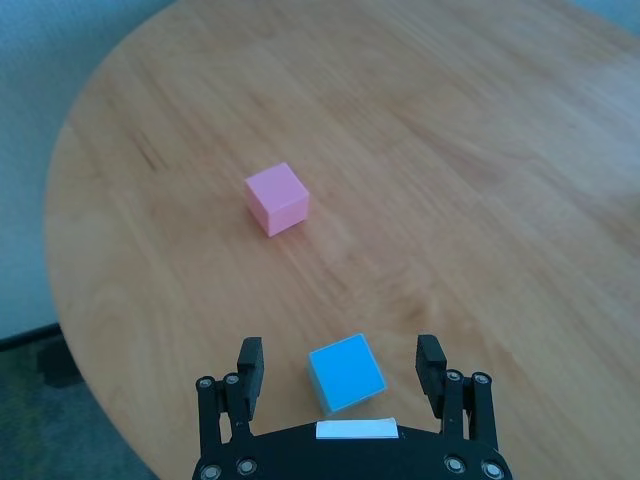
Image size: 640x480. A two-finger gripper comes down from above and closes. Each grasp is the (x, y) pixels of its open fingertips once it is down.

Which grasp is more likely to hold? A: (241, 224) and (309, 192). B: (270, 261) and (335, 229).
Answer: A

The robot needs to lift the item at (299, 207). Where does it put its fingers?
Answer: [[224, 192], [328, 228]]

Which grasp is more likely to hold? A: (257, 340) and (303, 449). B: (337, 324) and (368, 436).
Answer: B

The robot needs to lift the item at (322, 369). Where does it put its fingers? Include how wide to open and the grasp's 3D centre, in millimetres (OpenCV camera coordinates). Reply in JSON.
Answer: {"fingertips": [[295, 398], [383, 362]], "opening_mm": 54, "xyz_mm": [14, 75, 216]}

